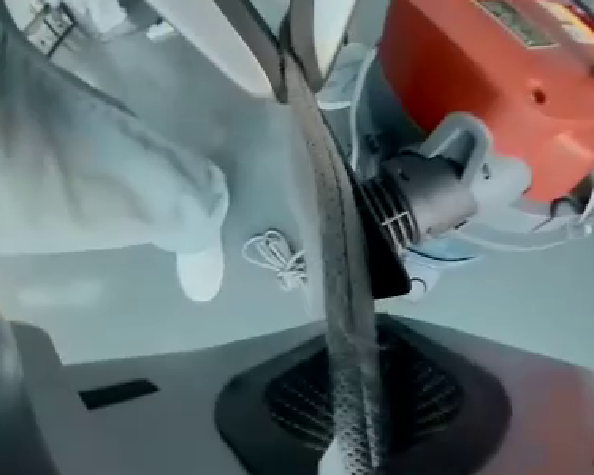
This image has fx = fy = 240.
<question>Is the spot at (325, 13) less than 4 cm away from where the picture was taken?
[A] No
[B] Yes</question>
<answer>A</answer>
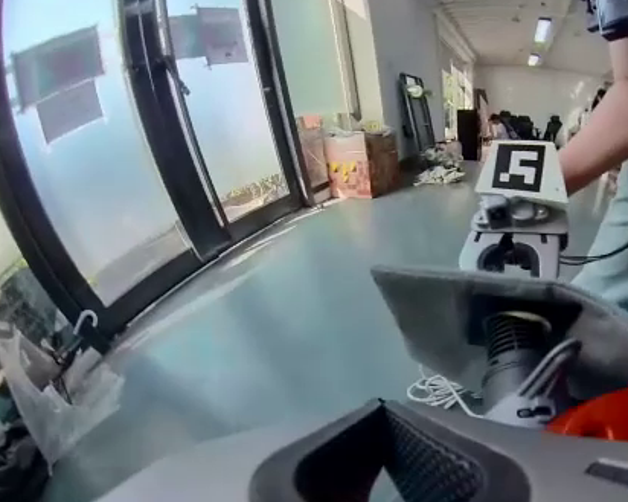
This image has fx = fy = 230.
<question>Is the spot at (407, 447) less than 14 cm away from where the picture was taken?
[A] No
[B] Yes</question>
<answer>B</answer>
